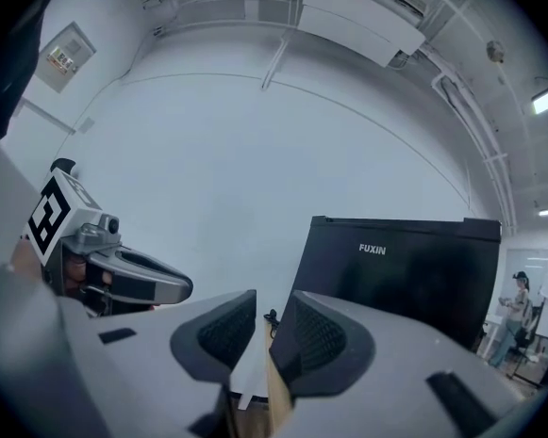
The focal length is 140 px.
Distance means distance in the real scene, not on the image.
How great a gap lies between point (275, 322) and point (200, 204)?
647 mm

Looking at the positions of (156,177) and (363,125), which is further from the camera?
(363,125)

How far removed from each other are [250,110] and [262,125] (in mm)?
143

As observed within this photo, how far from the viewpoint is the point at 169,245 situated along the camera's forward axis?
1.973ft

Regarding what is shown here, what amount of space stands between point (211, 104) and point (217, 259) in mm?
927

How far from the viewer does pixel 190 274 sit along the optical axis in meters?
0.593

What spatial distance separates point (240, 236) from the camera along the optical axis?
0.640 m

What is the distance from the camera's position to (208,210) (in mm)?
640

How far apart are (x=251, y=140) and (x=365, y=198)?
709 mm

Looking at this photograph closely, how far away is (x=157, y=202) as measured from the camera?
62.2cm

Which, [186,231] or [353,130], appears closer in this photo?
[186,231]

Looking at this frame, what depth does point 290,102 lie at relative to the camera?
29.69 inches

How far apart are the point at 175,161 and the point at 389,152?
1354mm

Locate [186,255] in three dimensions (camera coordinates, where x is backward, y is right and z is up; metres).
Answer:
(-0.603, -0.419, -0.175)

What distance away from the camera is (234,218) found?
0.647 metres

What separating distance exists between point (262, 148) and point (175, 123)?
1.926 feet

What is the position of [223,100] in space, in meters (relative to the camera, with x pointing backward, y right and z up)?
(-0.719, -0.322, 0.754)

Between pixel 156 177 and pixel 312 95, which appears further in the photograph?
pixel 312 95

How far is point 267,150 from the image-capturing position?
2.308 ft

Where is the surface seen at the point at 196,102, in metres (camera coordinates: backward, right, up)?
(-0.706, -0.503, 0.765)

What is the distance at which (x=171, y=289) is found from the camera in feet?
0.336
